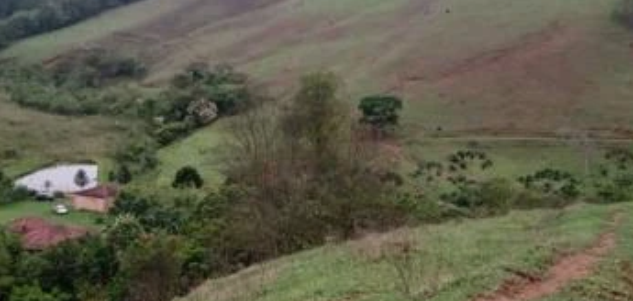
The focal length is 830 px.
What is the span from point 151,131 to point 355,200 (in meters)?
46.8

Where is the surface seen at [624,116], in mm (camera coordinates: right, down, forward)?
(23733, -2616, 64301)

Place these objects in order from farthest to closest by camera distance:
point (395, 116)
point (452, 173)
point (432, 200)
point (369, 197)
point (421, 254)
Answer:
point (395, 116) → point (452, 173) → point (432, 200) → point (369, 197) → point (421, 254)

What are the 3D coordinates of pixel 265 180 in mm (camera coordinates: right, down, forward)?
(-2389, 1404, 38477)

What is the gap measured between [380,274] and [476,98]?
54.9 m

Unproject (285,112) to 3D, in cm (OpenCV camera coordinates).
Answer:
(-180, -217, 4778)

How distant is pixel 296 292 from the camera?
1730 centimetres

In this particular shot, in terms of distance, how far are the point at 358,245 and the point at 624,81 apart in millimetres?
53048

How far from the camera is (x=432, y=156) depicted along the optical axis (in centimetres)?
5948

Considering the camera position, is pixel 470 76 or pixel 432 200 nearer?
pixel 432 200

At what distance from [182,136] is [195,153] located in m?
8.78

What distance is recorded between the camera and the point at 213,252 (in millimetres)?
32999

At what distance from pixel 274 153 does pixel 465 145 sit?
23.1 metres

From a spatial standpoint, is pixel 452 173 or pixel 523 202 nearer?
pixel 523 202

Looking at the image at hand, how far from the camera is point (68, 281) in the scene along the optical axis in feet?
120

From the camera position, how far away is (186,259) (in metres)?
32.6

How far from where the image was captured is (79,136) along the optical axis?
247ft

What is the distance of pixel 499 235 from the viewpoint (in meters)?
23.9

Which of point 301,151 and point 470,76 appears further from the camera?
point 470,76

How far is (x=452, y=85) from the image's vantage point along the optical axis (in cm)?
7485

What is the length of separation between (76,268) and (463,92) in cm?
4442

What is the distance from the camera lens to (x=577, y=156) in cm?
5814

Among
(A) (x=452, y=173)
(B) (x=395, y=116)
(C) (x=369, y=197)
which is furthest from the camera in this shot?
(B) (x=395, y=116)
